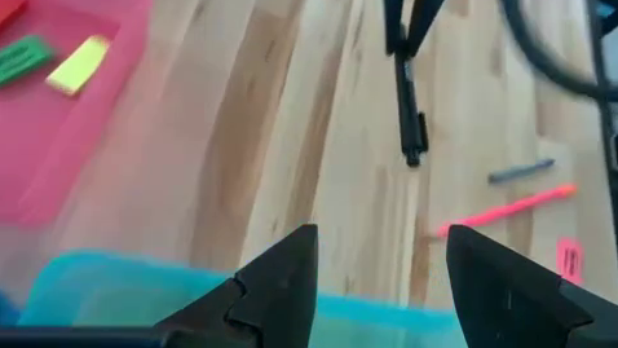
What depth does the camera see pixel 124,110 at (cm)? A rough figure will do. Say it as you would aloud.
thirty-two centimetres

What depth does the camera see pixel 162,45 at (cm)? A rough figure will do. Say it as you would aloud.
thirty-four centimetres

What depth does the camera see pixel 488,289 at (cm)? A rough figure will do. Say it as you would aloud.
eight centimetres

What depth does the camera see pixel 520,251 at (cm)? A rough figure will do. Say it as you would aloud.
thirty-six centimetres

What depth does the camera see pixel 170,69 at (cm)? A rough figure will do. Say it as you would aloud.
thirty-four centimetres

